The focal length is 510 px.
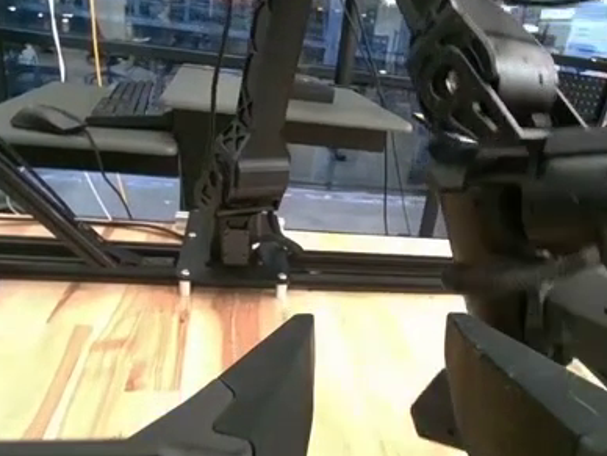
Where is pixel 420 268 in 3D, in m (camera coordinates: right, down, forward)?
(0.155, 0.054, 0.661)

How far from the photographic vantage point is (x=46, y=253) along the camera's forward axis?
1.903ft

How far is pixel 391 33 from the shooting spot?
331.9cm

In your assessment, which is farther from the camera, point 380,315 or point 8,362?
point 380,315

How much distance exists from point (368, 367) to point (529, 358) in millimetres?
407

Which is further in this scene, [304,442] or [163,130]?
[163,130]

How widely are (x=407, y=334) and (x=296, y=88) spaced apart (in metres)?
0.676

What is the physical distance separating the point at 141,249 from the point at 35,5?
3217 mm

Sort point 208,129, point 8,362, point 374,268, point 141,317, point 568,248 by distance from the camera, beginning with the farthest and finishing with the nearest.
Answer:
point 208,129 > point 374,268 > point 141,317 > point 8,362 > point 568,248

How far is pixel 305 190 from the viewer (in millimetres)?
3551

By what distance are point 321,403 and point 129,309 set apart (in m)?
0.225

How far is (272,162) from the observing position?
20.99 inches

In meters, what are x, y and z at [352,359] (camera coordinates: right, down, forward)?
(0.048, 0.126, 0.481)

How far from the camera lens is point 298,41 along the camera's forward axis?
0.471 meters

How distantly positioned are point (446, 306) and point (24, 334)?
442mm

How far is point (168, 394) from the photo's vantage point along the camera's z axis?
41.1cm

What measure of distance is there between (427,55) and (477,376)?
27.2cm

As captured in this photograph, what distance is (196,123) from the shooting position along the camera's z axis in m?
0.906

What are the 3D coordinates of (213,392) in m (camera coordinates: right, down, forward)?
(-0.012, 0.022, 0.069)

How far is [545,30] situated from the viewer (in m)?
3.295

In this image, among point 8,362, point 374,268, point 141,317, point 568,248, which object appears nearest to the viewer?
point 568,248

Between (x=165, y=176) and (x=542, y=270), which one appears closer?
(x=542, y=270)

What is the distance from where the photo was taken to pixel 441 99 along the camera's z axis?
12.12 inches
